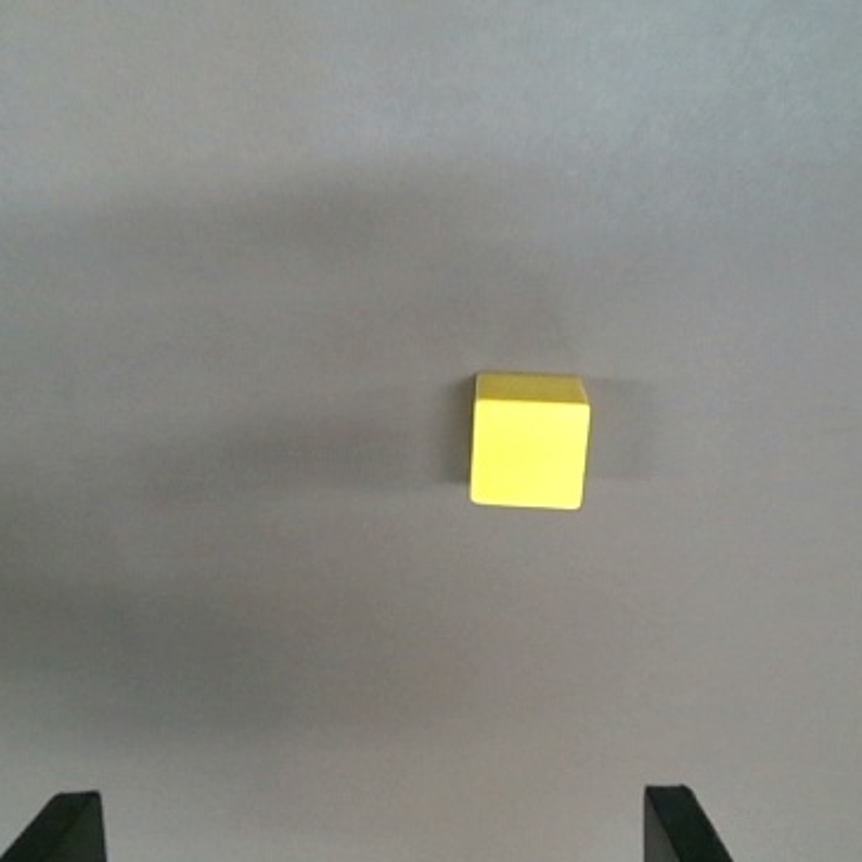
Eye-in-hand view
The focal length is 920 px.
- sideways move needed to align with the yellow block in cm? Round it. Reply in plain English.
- Centering the tool tip on the yellow block calls for a sideways translation of 5 cm to the right.
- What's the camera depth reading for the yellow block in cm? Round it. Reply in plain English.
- The camera is separated from the yellow block by 39 cm.
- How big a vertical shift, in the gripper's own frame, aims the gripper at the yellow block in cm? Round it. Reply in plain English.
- Relative to where the jaws point in the wrist view, the yellow block is 6 cm up.
